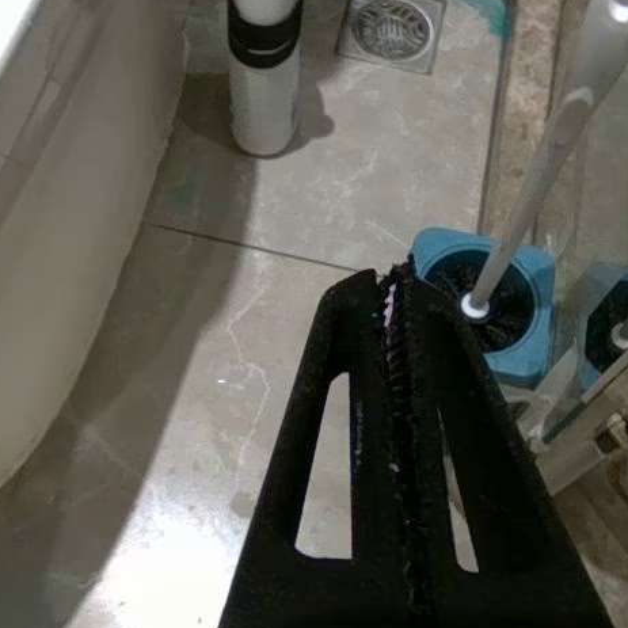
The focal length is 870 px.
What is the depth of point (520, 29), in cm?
85.3
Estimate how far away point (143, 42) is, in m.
0.725
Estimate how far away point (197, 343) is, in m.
0.766
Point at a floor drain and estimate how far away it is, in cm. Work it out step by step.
Pixel: (387, 35)
Edges: (345, 17), (435, 37)
Apparent size = √((435 - 345)² + (37 - 17)²) = 92 px
Physical size ≈ 9.6 cm
Depth = focal length × physical size / apparent size = 870 × 9.6 / 92 = 90.8 cm
